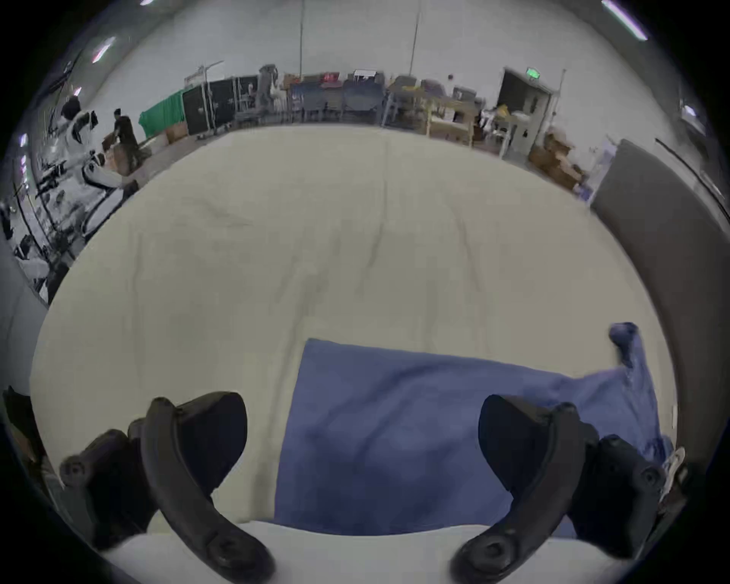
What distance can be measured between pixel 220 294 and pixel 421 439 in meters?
0.235

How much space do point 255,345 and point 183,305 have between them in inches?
4.32

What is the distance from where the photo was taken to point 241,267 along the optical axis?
22.0cm

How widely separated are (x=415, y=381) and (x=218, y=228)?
32.1cm

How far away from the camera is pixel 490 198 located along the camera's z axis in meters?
0.404

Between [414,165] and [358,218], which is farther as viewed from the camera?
[414,165]

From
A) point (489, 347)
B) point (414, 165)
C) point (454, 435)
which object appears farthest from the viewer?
point (414, 165)

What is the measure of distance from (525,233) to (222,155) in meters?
0.811

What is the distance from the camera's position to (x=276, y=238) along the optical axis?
0.828ft

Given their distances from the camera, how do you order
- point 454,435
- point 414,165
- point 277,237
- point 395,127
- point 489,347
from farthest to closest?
1. point 395,127
2. point 414,165
3. point 277,237
4. point 489,347
5. point 454,435

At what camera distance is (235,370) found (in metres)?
0.156

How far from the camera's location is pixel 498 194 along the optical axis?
0.434 m

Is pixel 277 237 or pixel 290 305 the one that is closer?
pixel 290 305

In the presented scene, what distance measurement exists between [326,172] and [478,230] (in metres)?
0.303

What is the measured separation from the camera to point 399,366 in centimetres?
17.4

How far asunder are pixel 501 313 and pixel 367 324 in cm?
15.6

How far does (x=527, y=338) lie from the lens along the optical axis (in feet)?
0.652

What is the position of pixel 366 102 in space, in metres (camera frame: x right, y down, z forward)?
(0.014, -2.153, 1.814)

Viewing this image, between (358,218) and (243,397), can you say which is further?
(358,218)

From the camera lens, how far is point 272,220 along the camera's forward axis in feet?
0.902

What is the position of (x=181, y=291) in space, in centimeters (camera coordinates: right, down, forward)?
(-21.5, -0.2, 19.3)

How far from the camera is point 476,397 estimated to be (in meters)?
0.160

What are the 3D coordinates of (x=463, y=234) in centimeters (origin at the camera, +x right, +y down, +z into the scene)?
(14.8, -8.9, 29.8)
